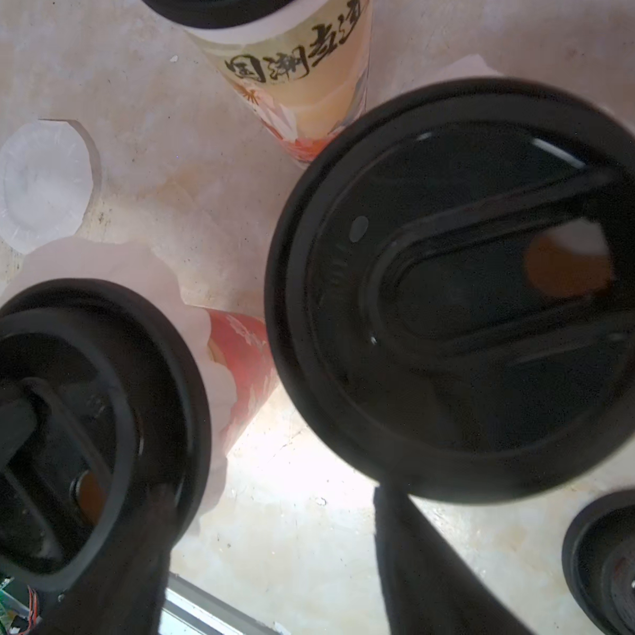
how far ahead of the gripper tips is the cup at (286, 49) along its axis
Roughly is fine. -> Around 3 in to go.
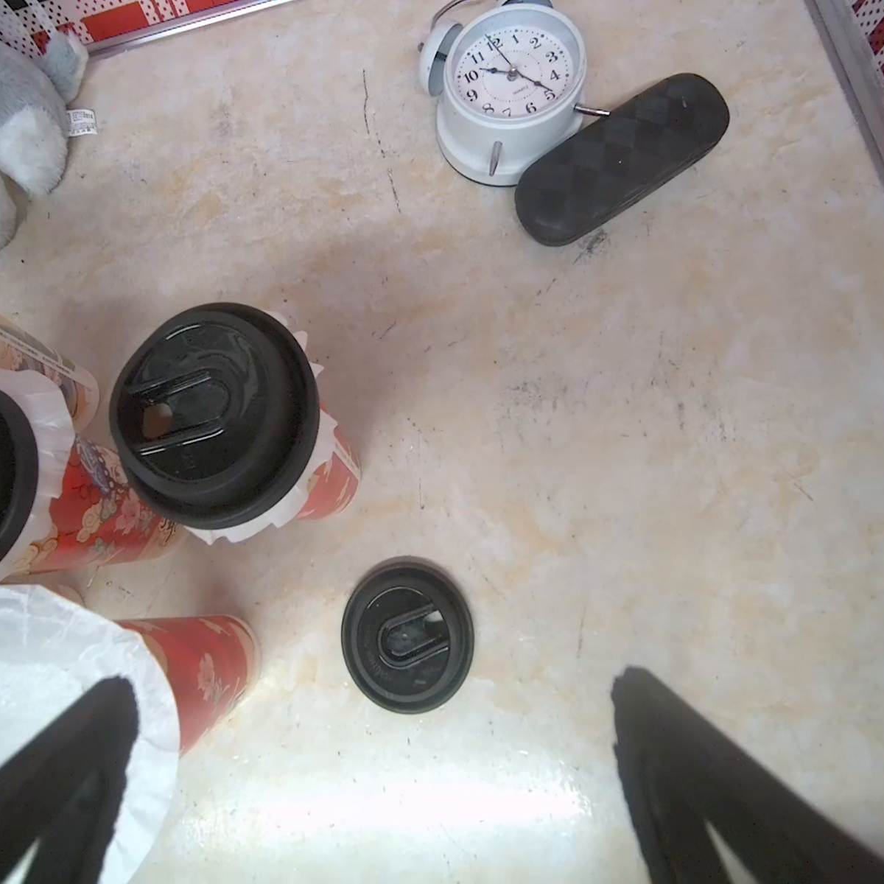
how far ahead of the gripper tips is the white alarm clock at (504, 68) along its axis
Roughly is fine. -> Around 15 in to go.
